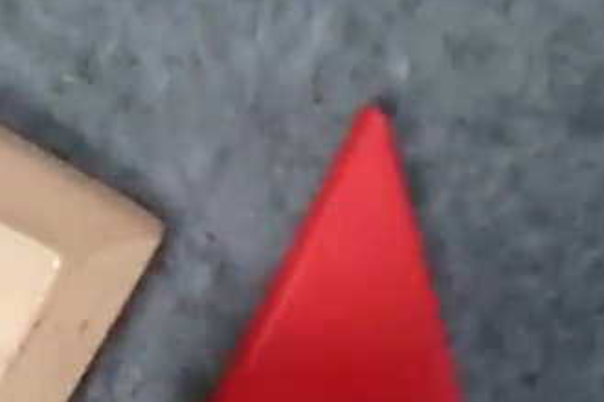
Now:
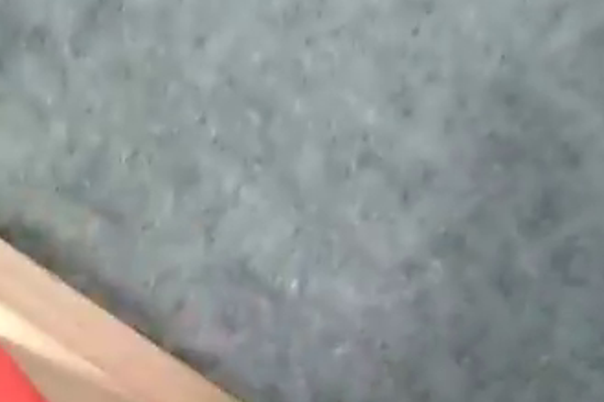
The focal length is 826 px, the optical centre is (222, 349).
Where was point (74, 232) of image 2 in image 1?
out of view
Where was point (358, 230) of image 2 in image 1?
out of view
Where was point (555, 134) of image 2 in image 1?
out of view
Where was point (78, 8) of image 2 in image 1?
out of view
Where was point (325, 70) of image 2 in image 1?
out of view
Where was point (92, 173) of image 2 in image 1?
out of view
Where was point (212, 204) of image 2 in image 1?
out of view
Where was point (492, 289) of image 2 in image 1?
out of view
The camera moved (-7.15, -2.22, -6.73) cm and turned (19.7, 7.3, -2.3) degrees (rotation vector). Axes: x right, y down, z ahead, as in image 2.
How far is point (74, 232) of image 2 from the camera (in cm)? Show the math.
Same point in image 1: out of view, so can't triangulate
Depth by eye ≈ 16.1 cm
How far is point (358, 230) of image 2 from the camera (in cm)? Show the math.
Same point in image 1: out of view, so can't triangulate
Depth by eye ≈ 17.1 cm
